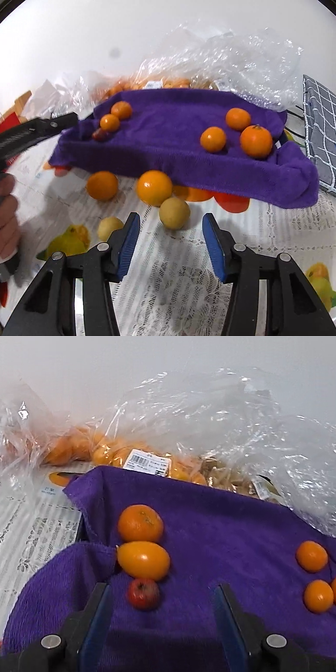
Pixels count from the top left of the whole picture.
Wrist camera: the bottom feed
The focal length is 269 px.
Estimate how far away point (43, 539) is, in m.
0.23
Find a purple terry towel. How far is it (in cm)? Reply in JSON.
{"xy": [211, 549], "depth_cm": 27.6}
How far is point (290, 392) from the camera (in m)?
0.44
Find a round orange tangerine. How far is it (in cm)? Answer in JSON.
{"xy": [140, 522], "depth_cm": 23.3}
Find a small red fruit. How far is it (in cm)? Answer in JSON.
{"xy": [143, 593], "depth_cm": 18.1}
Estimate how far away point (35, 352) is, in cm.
34.5
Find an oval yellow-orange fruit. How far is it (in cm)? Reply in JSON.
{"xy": [143, 559], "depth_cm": 20.2}
